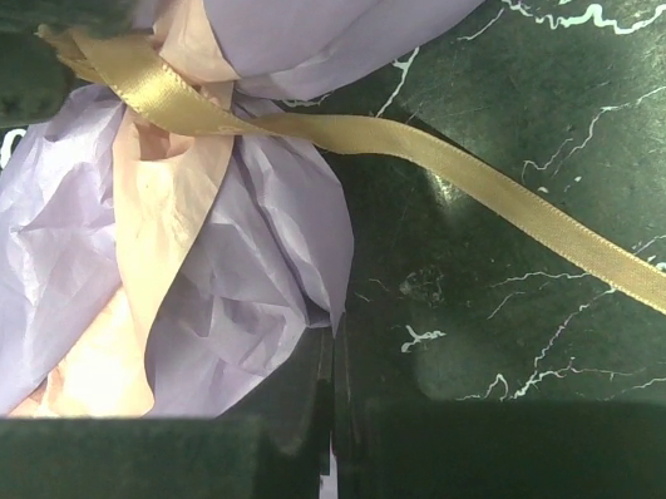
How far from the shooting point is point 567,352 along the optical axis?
15.8 centimetres

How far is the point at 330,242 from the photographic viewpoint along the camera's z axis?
0.408ft

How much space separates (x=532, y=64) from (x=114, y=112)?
10.3cm

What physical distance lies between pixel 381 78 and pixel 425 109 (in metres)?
0.02

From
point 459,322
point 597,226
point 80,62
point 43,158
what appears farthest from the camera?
point 459,322

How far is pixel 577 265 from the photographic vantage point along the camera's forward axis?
150mm

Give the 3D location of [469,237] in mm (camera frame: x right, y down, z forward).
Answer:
(41, -3, 160)

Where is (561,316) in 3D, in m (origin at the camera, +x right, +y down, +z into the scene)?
(0.066, 0.019, 0.156)

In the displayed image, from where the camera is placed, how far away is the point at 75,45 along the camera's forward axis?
0.09 metres

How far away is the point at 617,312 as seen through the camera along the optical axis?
0.15m

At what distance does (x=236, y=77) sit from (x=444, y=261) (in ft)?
0.30

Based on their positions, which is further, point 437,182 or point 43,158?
point 437,182

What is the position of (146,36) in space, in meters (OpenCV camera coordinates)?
(-0.031, -0.036, 0.092)

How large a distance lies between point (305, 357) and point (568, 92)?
0.10 m

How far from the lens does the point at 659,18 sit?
5.00 inches

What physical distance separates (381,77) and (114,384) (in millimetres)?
108

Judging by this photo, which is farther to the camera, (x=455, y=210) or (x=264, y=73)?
(x=455, y=210)

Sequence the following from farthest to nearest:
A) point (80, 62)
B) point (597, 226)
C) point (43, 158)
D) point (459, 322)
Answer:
1. point (459, 322)
2. point (597, 226)
3. point (43, 158)
4. point (80, 62)

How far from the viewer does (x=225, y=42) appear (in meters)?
0.09

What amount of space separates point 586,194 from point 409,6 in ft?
0.24

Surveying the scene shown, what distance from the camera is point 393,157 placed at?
163mm

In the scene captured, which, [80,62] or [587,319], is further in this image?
[587,319]

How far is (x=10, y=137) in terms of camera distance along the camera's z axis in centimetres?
22.2
